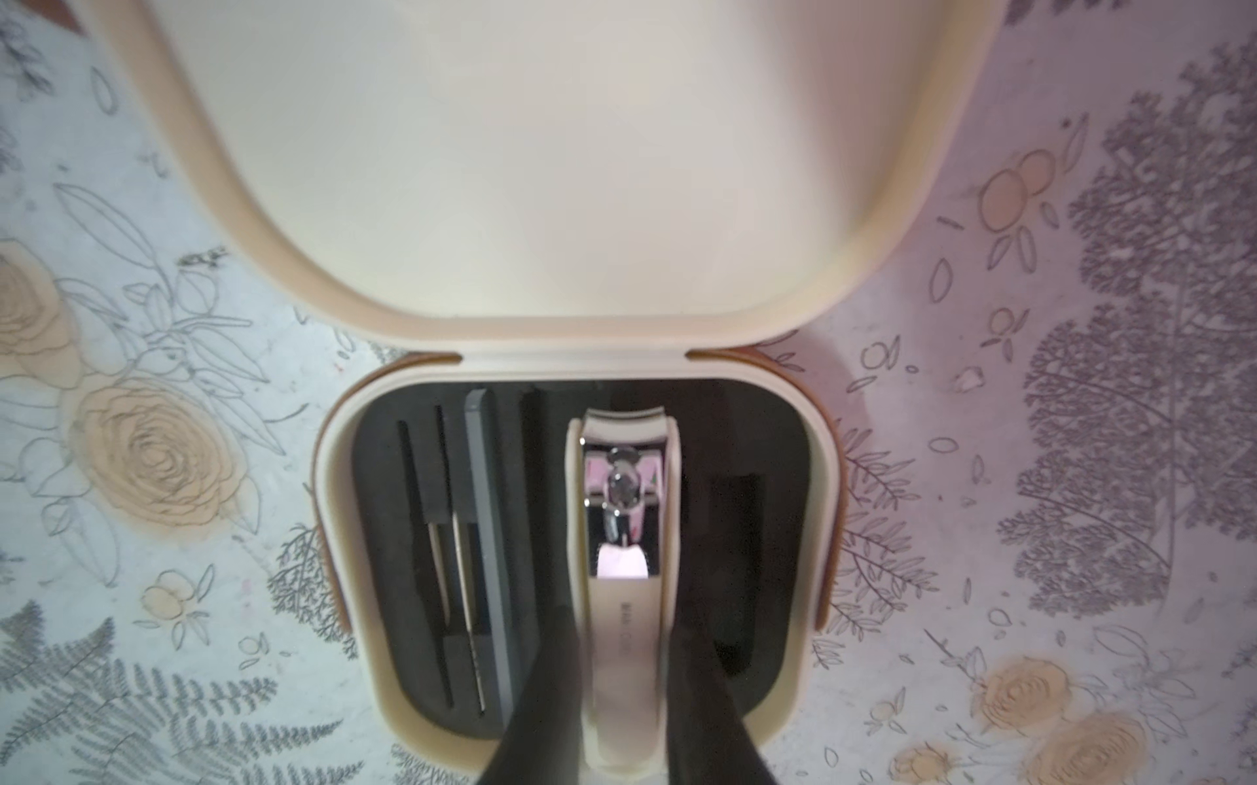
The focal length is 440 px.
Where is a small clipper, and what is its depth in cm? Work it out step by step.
Location: (626, 439)
Edges: (585, 589), (674, 587)
Apparent span = √((674 − 585)² + (589 − 587)²) = 89 px
True span ≈ 1.8 cm
Distance from the camera = focal length × true span ÷ apparent span = 440 × 1.8 ÷ 89 = 8.9 cm
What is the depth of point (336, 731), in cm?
13.8
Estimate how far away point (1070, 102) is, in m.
0.086
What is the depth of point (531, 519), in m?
0.102
